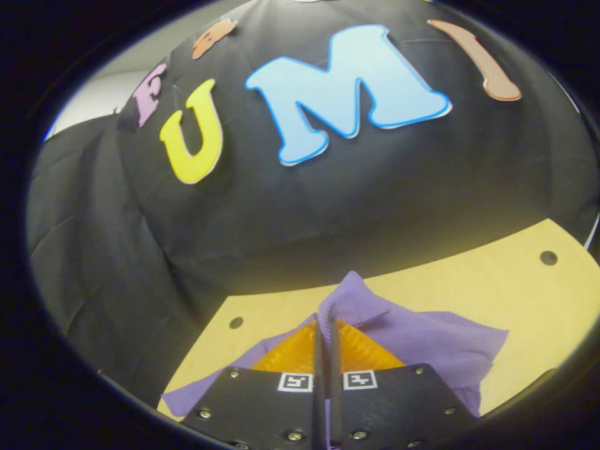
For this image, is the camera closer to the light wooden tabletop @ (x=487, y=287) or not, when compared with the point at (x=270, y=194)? yes
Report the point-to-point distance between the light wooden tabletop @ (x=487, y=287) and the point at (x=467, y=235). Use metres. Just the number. 0.146
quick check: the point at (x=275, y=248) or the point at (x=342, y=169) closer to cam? point at (x=342, y=169)
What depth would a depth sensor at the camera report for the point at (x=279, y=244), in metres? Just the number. 0.500
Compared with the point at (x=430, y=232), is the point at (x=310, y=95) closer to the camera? yes
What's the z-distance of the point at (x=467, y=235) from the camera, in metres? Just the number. 0.326
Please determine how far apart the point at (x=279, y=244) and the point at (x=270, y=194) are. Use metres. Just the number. 0.146
